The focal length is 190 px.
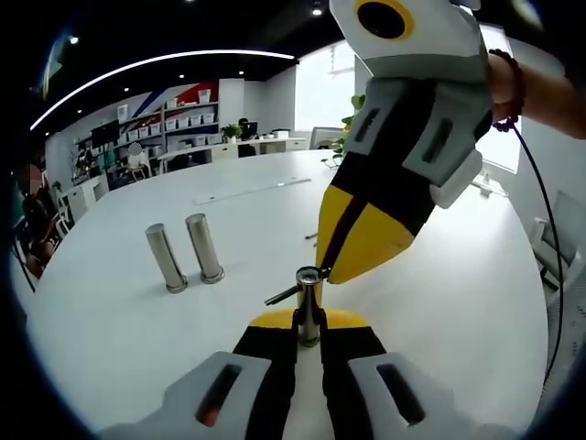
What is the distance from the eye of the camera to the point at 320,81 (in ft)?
9.87

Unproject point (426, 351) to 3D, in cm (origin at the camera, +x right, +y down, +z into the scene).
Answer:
(9.0, 9.5, 10.1)

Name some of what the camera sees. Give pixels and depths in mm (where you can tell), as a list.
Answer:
- short grey metal pin (310,303): 99 mm
- thin wire cotter pin (285,293)

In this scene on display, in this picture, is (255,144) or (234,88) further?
(234,88)

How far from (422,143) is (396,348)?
0.13 metres

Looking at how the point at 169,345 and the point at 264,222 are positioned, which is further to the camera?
the point at 264,222

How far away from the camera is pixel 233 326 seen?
12.8 cm

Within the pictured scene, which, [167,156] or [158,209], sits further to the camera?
[167,156]

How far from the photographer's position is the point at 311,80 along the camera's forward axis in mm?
3172

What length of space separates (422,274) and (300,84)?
451.0 centimetres

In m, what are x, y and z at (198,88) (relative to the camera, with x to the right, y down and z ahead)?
(-2.762, -3.499, 3.544)

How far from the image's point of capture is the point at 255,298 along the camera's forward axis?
156 mm

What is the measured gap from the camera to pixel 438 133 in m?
0.07

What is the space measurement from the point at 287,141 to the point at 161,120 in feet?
10.79

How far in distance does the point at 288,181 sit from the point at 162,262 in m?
0.39

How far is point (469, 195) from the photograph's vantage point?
488 millimetres

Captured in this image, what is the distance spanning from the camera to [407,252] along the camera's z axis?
217 mm

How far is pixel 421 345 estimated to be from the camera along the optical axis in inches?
4.20
